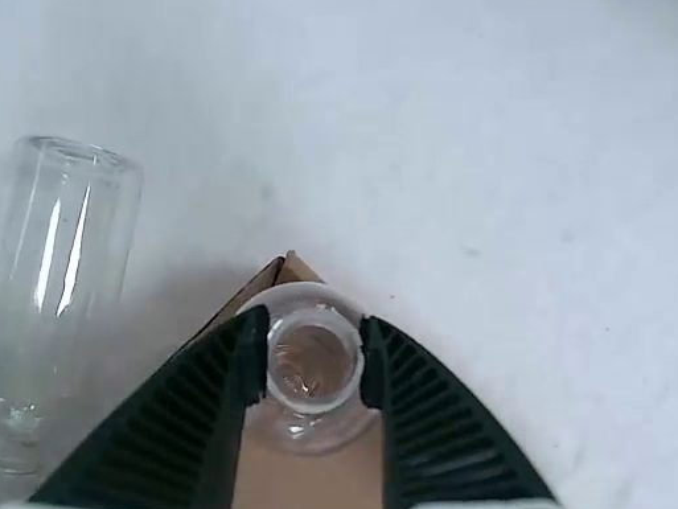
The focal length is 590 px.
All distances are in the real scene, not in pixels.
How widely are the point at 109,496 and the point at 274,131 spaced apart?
0.196m

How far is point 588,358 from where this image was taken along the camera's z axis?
0.807 ft

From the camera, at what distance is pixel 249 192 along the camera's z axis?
0.814ft

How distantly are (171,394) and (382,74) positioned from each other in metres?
0.204

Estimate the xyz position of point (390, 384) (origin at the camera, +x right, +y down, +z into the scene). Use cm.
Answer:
(1.0, 2.5, 11.4)

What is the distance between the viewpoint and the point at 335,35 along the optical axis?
27.2 cm

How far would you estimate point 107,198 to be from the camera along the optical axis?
23.3 centimetres

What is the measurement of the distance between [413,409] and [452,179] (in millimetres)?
171

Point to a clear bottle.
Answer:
[312,384]

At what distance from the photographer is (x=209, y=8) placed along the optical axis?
265 mm

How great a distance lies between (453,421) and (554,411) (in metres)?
0.155

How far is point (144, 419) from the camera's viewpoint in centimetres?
9.7

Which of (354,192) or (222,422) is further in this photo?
(354,192)

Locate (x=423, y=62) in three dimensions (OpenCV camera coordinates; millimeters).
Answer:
(38, -87, 275)

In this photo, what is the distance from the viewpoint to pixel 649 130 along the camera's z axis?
283 mm

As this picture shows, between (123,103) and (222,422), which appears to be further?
(123,103)

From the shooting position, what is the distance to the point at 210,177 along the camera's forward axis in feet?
0.806
